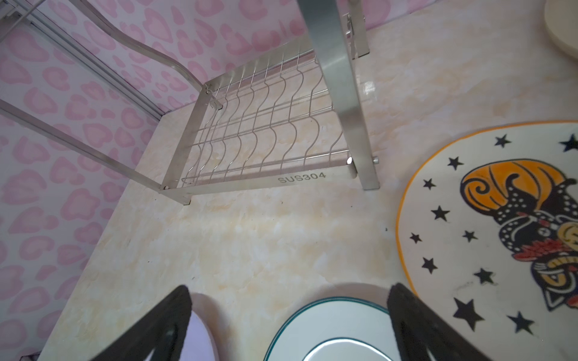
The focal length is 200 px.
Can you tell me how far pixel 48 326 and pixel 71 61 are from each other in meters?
0.697

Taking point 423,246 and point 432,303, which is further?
point 423,246

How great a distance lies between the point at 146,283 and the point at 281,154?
35.5 centimetres

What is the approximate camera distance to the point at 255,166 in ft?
1.278

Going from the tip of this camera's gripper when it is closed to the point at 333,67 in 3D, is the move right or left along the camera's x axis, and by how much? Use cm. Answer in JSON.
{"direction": "right", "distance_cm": 3.2}

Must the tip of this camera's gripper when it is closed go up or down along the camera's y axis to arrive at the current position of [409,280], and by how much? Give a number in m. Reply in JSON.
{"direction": "down", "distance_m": 0.036}

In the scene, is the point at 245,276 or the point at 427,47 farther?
the point at 427,47

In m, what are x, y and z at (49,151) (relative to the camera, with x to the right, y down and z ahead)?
(-0.657, -0.080, 0.558)

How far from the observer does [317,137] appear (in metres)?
0.348

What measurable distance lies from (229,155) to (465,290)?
416mm

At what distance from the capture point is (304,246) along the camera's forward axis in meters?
0.277

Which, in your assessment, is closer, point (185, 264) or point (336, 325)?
point (336, 325)

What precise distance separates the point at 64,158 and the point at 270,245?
692 mm

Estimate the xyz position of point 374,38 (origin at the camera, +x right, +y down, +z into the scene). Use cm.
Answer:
(16.7, -25.8, 38.7)

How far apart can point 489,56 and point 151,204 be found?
0.699 metres

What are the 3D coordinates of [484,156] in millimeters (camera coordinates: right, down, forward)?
(205, -25, 210)

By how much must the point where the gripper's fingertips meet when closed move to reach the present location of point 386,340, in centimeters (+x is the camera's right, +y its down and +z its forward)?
(9.3, 8.8, 9.3)

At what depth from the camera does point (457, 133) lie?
0.807ft

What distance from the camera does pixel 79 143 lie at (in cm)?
29.9

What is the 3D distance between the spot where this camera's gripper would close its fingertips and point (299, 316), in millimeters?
154

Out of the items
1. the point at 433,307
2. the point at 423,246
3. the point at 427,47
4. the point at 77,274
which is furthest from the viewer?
the point at 77,274

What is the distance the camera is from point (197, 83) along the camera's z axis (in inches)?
19.81

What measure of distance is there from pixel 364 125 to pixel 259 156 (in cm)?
25.6

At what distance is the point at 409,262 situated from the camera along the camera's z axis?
19.7 centimetres

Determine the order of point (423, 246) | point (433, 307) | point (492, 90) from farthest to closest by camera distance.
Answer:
point (492, 90) → point (423, 246) → point (433, 307)

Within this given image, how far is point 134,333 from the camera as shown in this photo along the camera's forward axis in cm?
6.8

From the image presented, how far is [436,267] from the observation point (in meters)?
0.192
